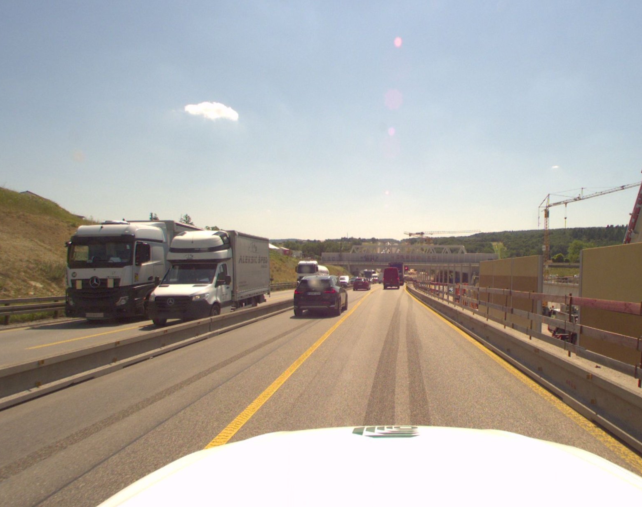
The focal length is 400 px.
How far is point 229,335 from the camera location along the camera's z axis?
1126 cm

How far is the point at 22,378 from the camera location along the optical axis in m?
5.65

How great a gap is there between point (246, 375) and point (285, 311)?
11881 mm

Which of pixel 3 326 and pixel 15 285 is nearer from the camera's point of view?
pixel 3 326

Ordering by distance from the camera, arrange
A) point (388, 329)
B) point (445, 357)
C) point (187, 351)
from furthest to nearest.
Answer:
point (388, 329) > point (187, 351) > point (445, 357)

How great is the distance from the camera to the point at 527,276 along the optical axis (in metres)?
23.2

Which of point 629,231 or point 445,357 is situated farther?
point 629,231

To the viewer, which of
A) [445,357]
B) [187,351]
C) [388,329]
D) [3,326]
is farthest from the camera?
[3,326]

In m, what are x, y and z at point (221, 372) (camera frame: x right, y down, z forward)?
(-1.57, 1.94, 6.80)

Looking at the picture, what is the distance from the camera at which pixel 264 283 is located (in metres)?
19.1

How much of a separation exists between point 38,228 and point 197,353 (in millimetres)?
26443

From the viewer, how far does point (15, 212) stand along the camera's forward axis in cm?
2988

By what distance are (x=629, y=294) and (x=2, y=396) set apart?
654 inches

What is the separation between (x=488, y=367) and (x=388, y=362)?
5.76 feet

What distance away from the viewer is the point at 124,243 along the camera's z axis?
52.1 feet

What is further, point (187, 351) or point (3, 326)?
point (3, 326)

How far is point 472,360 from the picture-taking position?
6747mm

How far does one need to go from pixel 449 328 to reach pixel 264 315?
7233 mm

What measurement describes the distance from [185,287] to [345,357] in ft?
27.2

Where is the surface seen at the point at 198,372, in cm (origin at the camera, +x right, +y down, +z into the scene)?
(-194, 194, 685)

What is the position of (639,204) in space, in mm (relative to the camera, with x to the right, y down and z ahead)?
(17731, -2758, 19988)

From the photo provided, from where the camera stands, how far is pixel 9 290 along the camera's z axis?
20.8 metres

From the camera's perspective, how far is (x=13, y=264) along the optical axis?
77.0ft
